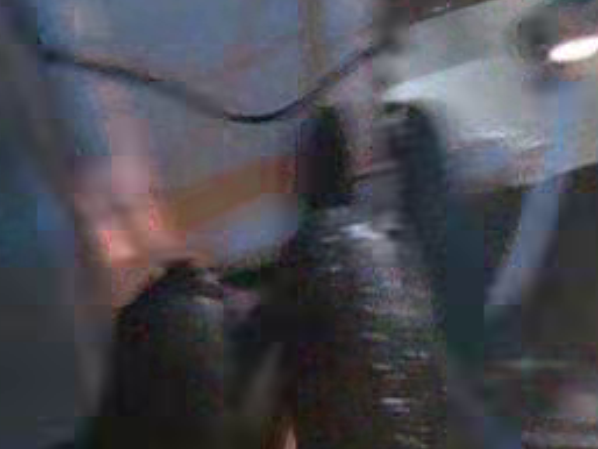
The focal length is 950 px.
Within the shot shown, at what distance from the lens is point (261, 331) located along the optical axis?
82mm

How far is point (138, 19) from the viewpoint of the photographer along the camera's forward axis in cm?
63.3

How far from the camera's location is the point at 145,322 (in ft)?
0.257

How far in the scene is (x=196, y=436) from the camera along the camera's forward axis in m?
0.067

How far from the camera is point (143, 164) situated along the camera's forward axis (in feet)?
2.445

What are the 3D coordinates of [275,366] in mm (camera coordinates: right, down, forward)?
(-2, 12, 79)

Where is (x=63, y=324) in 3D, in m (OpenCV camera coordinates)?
(-0.142, 0.061, 0.553)

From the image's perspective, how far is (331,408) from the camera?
7.1 cm

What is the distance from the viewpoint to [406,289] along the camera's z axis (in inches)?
3.32

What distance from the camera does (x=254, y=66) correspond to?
69.4cm

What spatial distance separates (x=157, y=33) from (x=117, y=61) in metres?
0.037

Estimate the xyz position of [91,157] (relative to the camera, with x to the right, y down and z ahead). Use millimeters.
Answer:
(-163, -53, 724)

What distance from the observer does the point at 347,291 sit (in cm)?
8.2
